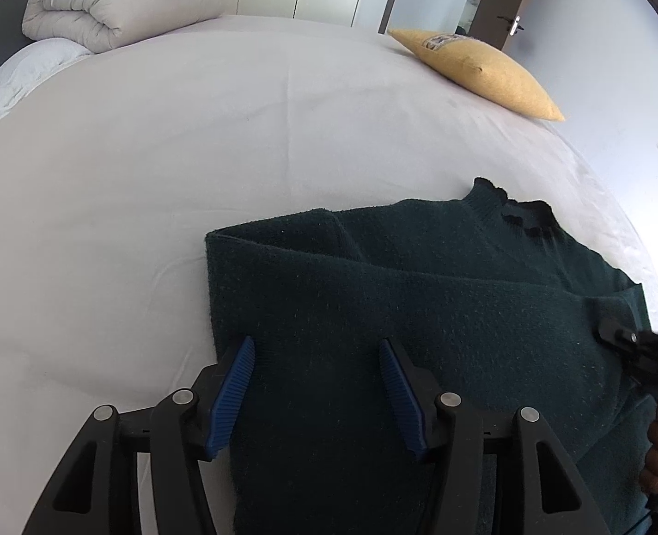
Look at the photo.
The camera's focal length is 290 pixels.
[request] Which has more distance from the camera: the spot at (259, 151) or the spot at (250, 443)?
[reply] spot at (259, 151)
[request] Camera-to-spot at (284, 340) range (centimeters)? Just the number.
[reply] 11.6
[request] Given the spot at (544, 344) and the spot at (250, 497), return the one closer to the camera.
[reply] spot at (250, 497)
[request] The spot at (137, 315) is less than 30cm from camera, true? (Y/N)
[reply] Y
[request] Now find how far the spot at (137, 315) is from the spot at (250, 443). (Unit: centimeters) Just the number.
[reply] 7.5
